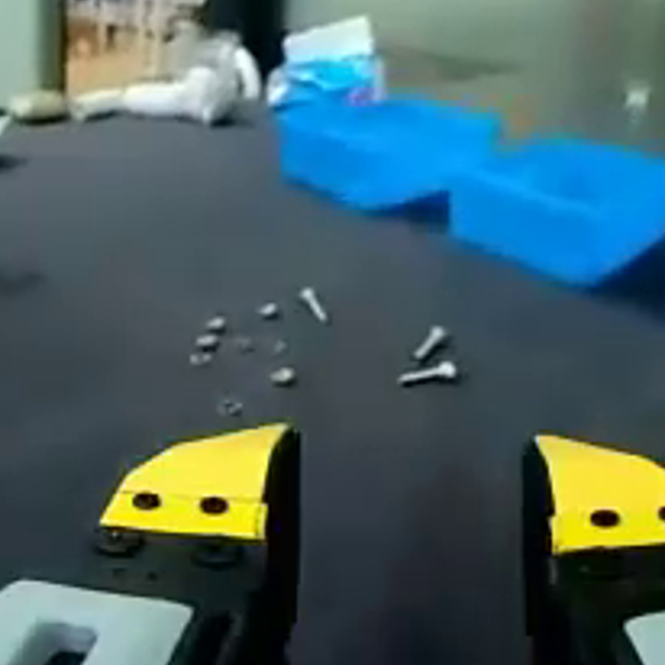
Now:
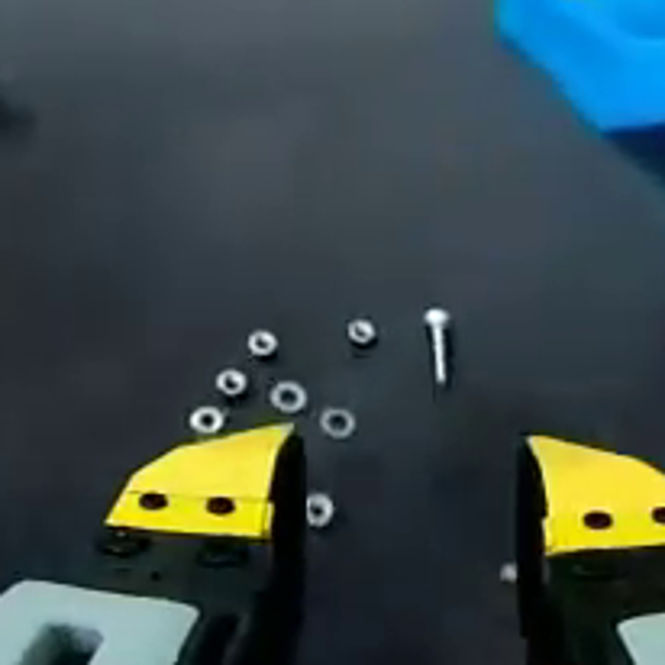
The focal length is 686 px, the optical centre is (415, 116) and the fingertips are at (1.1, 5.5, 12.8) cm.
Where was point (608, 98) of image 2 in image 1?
[375, 189]
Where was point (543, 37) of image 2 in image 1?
[320, 168]
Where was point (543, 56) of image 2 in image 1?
[323, 181]
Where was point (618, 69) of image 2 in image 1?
[377, 165]
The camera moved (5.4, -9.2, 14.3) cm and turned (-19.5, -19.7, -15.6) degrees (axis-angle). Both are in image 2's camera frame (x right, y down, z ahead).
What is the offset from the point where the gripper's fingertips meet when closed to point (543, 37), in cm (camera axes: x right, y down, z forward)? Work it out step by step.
Same point in image 1: (320, 168)
Lens distortion: small
With the camera's turn undone = (320, 168) rotated by (19.5, 19.7, 15.6) degrees = (581, -66)
Shift in y = -66 - 37 = -103 px
Pixels from centre = -66 - 116 = -182 px
Depth = (focal length * move down - pixels from centre * move ahead) / shift = (686 * (-9.2) - (-182) * 14.3) / (-103) = (-6311.2 - (-2602.6)) / (-103) = -3708.6 / (-103) = 36.0 cm
Right of the camera = (x - centre x) * depth / focal length = (543 - 415) * 36.0 / 686 = 6.7 cm
Down from the camera = (y - centre y) * depth / focal length = (37 - 116) * 36.0 / 686 = -4.1 cm
Offset = (right, down, depth) - fingertips = (6.7, -4.1, 36.0) - (1.1, 5.5, 12.8) = (5.6, -9.6, 23.2) cm
Between the fingers? no
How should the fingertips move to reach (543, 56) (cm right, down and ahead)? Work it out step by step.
Same point in image 1: (323, 181)
Lens distortion: small
With the camera's turn undone = (323, 181) rotated by (19.5, 19.7, 15.6) degrees = (580, -51)
Shift in y = -51 - 56 = -107 px
Pixels from centre = -51 - 116 = -167 px
Depth = (focal length * move down - pixels from centre * move ahead) / shift = (686 * (-9.2) - (-167) * 14.3) / (-107) = (-6311.2 - (-2388.1)) / (-107) = -3923.1 / (-107) = 36.7 cm
Right of the camera = (x - centre x) * depth / focal length = (543 - 415) * 36.7 / 686 = 6.8 cm
Down from the camera = (y - centre y) * depth / focal length = (56 - 116) * 36.7 / 686 = -3.2 cm
Offset = (right, down, depth) - fingertips = (6.8, -3.2, 36.7) - (1.1, 5.5, 12.8) = (5.7, -8.7, 23.9) cm
Between the fingers? no
